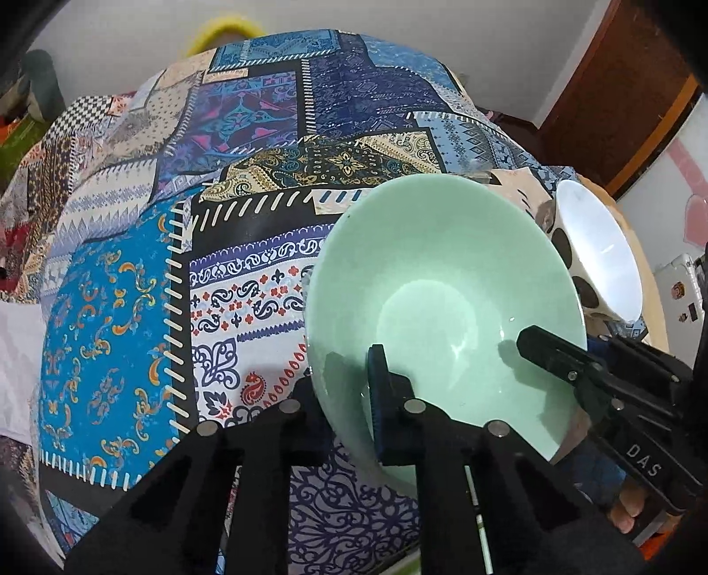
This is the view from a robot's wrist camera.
Let me know the depth of the patchwork tablecloth at (132, 288). Use cm. Digits only.
13.9
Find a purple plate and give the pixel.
Not in the image
